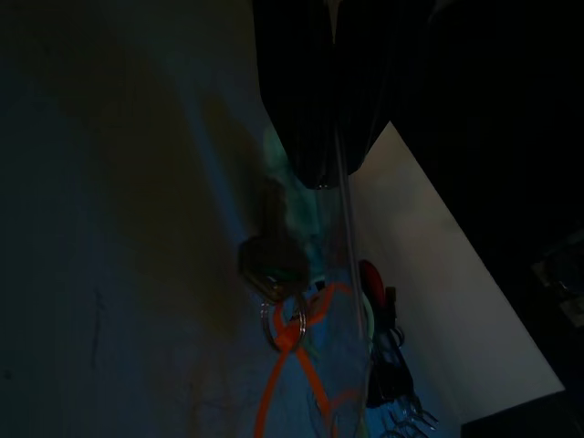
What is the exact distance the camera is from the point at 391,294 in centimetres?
33.3

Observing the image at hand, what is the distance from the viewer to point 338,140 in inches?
3.12
